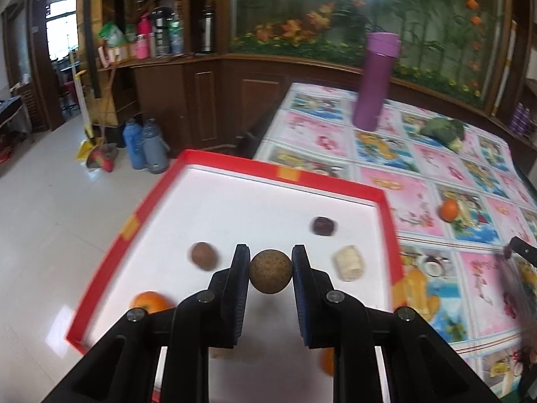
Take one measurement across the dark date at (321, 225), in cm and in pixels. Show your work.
Actual size ≈ 2.8 cm
Edges: (310, 224), (336, 228)
Size in the image = √((336 - 310)² + (228 - 224)²) = 26 px
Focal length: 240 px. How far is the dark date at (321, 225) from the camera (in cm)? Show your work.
Distance from the camera = focal length × actual size / size in the image = 240 × 2.8 / 26 = 25.8 cm
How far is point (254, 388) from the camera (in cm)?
12.8
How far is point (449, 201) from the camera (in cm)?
27.4
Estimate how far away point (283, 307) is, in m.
0.182
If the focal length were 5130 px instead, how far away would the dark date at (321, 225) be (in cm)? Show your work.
Distance from the camera = focal length × actual size / size in the image = 5130 × 2.8 / 26 = 552.5 cm
